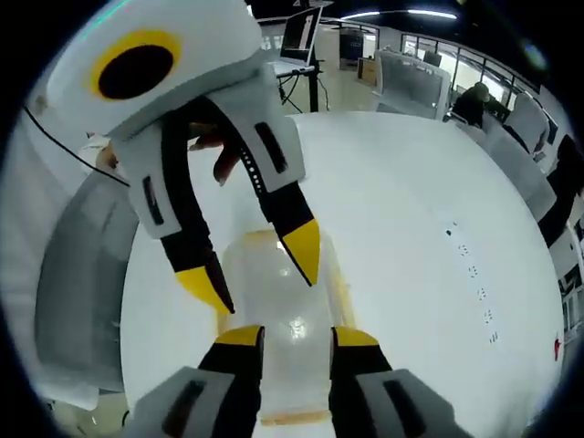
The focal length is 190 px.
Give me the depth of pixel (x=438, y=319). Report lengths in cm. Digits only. 18
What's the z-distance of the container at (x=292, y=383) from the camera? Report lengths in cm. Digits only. 16
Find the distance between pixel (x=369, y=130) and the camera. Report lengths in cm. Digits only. 43
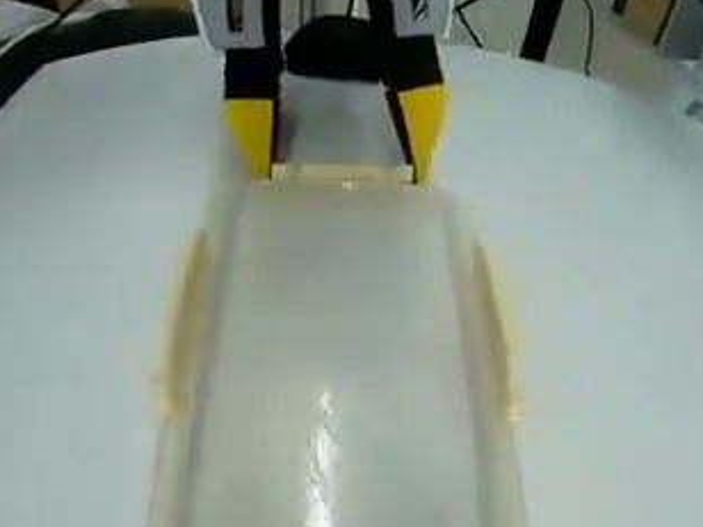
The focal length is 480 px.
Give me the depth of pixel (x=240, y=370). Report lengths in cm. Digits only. 14
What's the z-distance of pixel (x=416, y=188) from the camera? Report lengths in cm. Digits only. 22
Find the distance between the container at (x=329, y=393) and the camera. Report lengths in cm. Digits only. 14
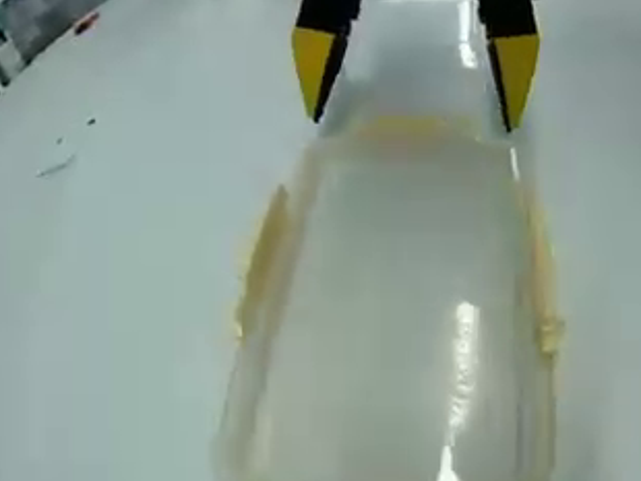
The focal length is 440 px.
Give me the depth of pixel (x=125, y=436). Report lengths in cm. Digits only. 16
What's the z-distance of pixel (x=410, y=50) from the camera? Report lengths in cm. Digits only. 30
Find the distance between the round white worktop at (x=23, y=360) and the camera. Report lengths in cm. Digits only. 21
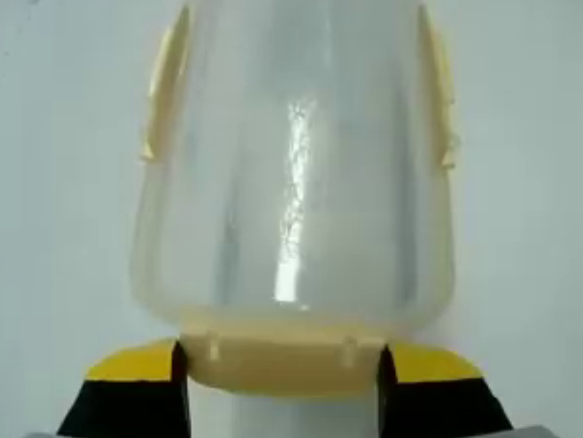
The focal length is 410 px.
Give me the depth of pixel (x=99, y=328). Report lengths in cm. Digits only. 25
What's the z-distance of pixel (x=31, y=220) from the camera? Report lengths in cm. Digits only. 28
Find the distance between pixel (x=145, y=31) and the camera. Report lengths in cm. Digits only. 32
